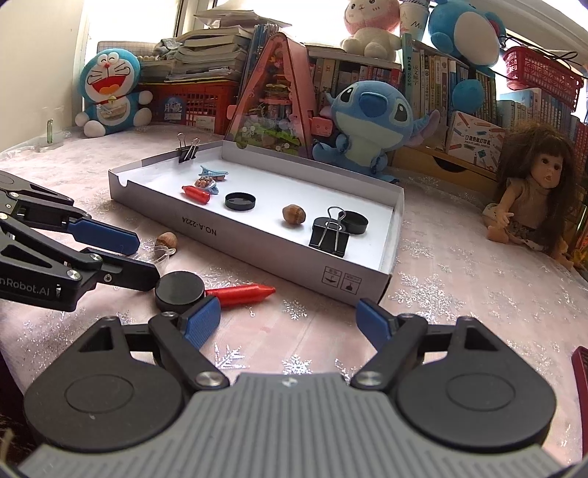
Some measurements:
how far away is the Doraemon plush at pixel 110,92 from the camera in this shot
In cm, please. Digits only.

51.5

Is the white cardboard tray at pixel 257,243 more than 8 cm from where the picture was taken?

Yes

Is the black round cap at pixel 179,289 farther from the camera than the acorn at pixel 166,241?

No

Which is the closer of the two, the point at 192,210 or the point at 519,168?

point at 192,210

I'm trying to figure out how much farther back the point at 455,134 is than the point at 520,261. Any idea? In cm, please. Digits only.

15.7

Estimate the distance that separates the black round cap at pixel 179,289 and the acorn at pixel 166,241. In cm, please. Digits only.

5.9

So how far away from us is the point at 334,35 in this picture? In cm, please. Digits only.

61.2

I'm wondering how far the point at 192,210 is from the point at 455,134. In cm, please. Digits only.

50.6

